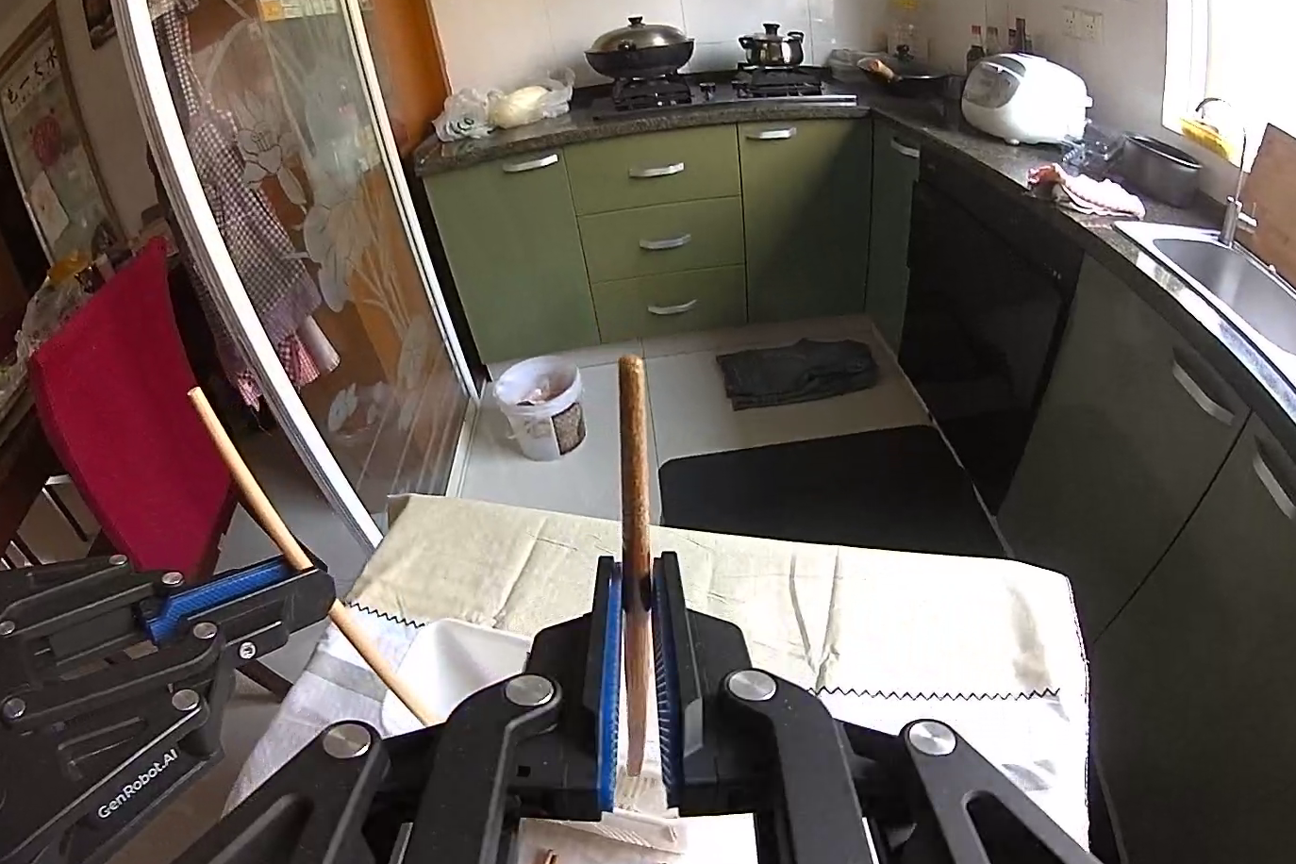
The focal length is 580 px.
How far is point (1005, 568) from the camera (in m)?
0.39
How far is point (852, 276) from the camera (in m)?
1.70
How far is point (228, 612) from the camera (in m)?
0.13
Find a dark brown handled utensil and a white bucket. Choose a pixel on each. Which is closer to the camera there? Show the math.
Dark brown handled utensil: at (636, 466), depth ≈ 13.7 cm
White bucket: at (543, 409), depth ≈ 150.1 cm
Comparison: 13.7 < 150.1
Closer: dark brown handled utensil
